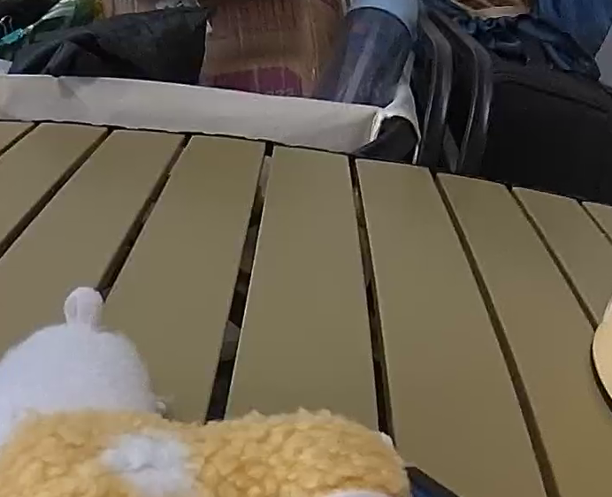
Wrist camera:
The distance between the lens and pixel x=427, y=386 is 0.250 meters.
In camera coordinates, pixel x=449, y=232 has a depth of 0.383 meters.
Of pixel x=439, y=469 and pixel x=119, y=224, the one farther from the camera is pixel x=119, y=224.
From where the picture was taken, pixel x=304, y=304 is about 0.291 meters away.
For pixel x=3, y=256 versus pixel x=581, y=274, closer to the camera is pixel x=3, y=256.
